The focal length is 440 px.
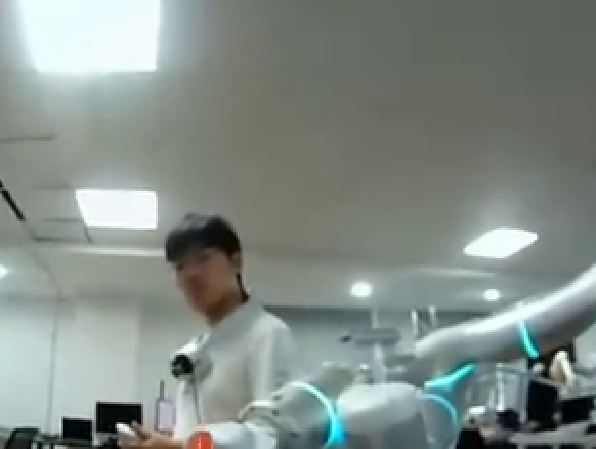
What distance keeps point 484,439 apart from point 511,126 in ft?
6.250

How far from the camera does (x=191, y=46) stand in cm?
184.2

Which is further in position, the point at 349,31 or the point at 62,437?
the point at 62,437

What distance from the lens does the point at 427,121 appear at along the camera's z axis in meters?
2.502

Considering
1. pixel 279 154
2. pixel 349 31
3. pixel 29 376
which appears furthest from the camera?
pixel 29 376

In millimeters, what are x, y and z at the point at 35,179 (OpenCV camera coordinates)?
(-1785, -360, 2606)

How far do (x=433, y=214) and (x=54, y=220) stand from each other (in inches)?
126.88

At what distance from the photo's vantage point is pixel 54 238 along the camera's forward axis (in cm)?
352.8

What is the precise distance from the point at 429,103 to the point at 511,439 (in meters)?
2.872

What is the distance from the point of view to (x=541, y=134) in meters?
2.594

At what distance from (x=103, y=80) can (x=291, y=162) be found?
1.329 meters

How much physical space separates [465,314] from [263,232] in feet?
12.085

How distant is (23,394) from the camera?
396.5cm

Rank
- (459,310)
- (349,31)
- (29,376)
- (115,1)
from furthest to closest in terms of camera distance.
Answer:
1. (459,310)
2. (29,376)
3. (349,31)
4. (115,1)

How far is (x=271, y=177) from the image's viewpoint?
9.771 feet

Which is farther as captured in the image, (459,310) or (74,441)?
(459,310)

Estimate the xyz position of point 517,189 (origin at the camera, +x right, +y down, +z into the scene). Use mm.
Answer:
(1840, -330, 3292)

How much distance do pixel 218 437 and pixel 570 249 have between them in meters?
5.595

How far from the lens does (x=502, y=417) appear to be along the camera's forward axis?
4.270 metres

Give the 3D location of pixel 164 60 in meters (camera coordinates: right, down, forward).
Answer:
(-0.594, -0.795, 1.894)

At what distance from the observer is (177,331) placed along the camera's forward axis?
188.66 inches

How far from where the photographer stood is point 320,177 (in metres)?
3.030
